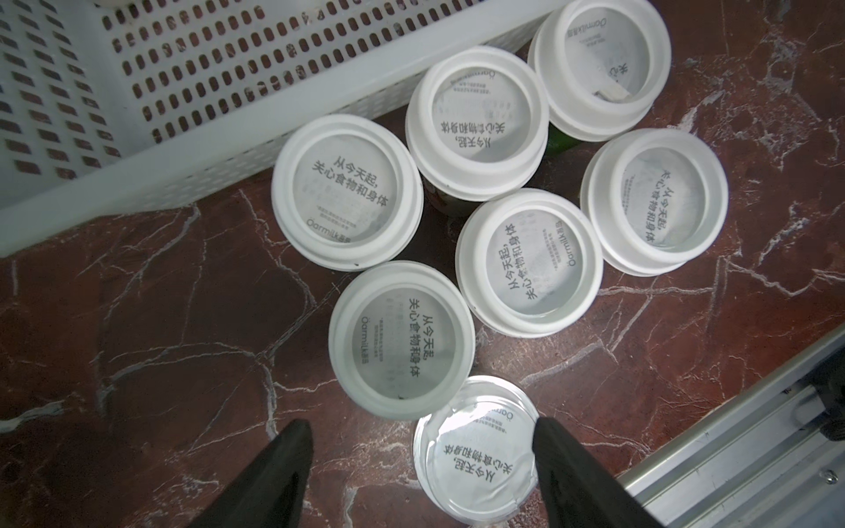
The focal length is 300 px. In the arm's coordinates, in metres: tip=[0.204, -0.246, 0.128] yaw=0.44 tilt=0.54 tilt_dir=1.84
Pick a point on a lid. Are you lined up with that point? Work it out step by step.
Lid: pixel (400, 327)
Where the gripper would land: (411, 381)
Offset right in the picture ≈ -0.005 m
Offset up in the picture ≈ 0.024 m
Picture right, in the arm's axes = (cos(yaw), sin(yaw)) = (cos(0.44), sin(0.44)) = (0.905, 0.426)
Picture up, in the arm's axes = (-sin(yaw), cos(yaw)) = (-0.426, 0.905)
Move = offset right × picture right + offset up × picture up = -0.005 × (0.905, 0.426) + 0.024 × (-0.426, 0.905) = (-0.015, 0.020) m
New position = tip + move = (0.204, -0.246) + (-0.015, 0.020) = (0.189, -0.226) m
Length of the move = √((-0.015)² + 0.020²) = 0.025 m
Lined up (within 0.02 m)? 0.025 ≥ 0.02, so no
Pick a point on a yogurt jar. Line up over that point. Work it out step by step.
Yogurt jar: pixel (347, 185)
Where the gripper would land: (411, 381)
Offset right in the picture ≈ -0.032 m
Offset up in the picture ≈ 0.090 m
Picture right, in the arm's axes = (cos(yaw), sin(yaw)) = (cos(0.44), sin(0.44)) = (0.905, 0.426)
Picture up, in the arm's axes = (-sin(yaw), cos(yaw)) = (-0.426, 0.905)
Move = offset right × picture right + offset up × picture up = -0.032 × (0.905, 0.426) + 0.090 × (-0.426, 0.905) = (-0.067, 0.068) m
New position = tip + move = (0.204, -0.246) + (-0.067, 0.068) = (0.137, -0.178) m
Length of the move = √((-0.067)² + 0.068²) = 0.095 m
Lined up already (within 0.02 m)? 0.095 ≥ 0.02, so no
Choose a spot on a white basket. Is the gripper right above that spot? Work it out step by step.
White basket: pixel (286, 61)
Where the gripper would land: (411, 381)
Offset right in the picture ≈ -0.084 m
Offset up in the picture ≈ 0.191 m
Picture right, in the arm's axes = (cos(yaw), sin(yaw)) = (cos(0.44), sin(0.44)) = (0.905, 0.426)
Picture up, in the arm's axes = (-sin(yaw), cos(yaw)) = (-0.426, 0.905)
Move = offset right × picture right + offset up × picture up = -0.084 × (0.905, 0.426) + 0.191 × (-0.426, 0.905) = (-0.157, 0.137) m
New position = tip + move = (0.204, -0.246) + (-0.157, 0.137) = (0.047, -0.109) m
Length of the move = √((-0.157)² + 0.137²) = 0.208 m
Lined up (within 0.02 m)? 0.208 ≥ 0.02, so no
